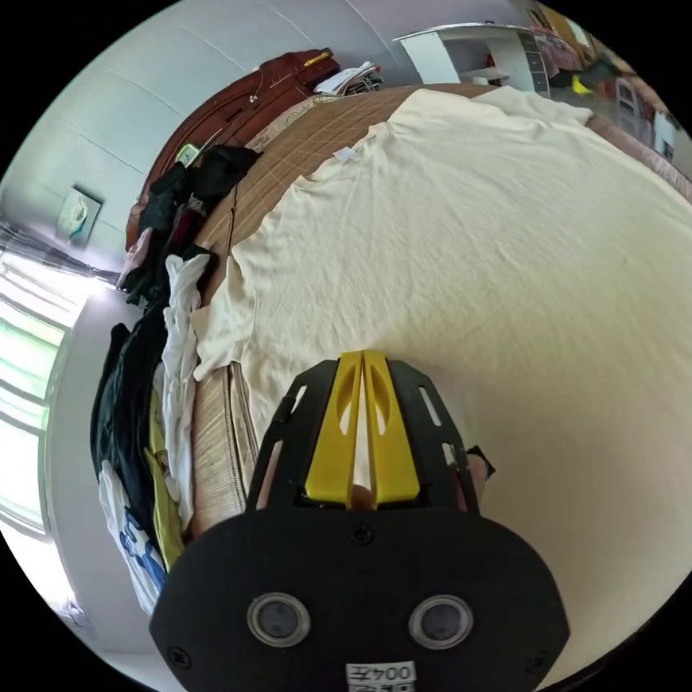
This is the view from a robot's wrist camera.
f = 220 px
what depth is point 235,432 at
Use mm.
around 264 mm
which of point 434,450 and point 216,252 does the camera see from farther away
point 216,252
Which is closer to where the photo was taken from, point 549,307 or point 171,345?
point 549,307
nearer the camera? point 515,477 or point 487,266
point 515,477
